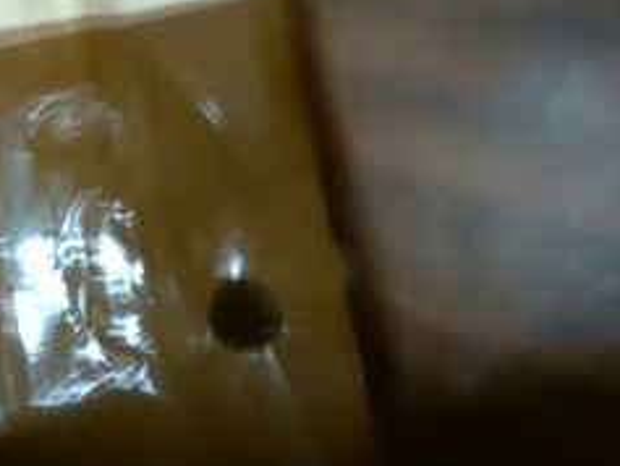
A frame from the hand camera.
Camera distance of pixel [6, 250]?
approx. 3.3in
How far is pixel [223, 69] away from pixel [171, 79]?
approx. 0.2in
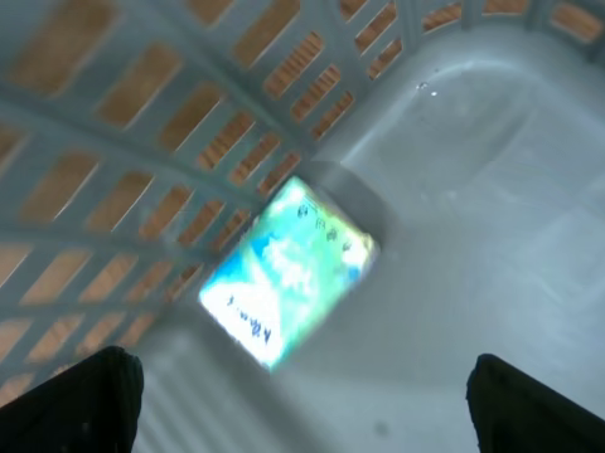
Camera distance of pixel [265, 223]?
approx. 7.5in
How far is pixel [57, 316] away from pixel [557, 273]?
approx. 8.1in
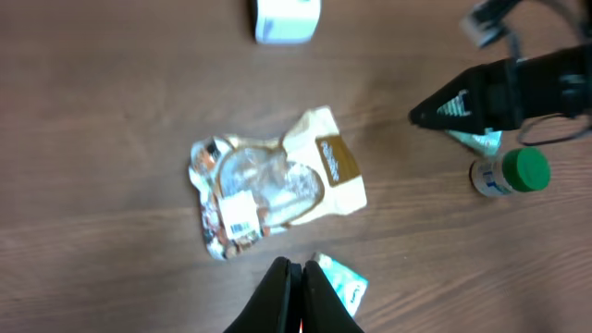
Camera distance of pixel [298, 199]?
approx. 15.0in
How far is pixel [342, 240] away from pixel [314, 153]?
approx. 5.2in
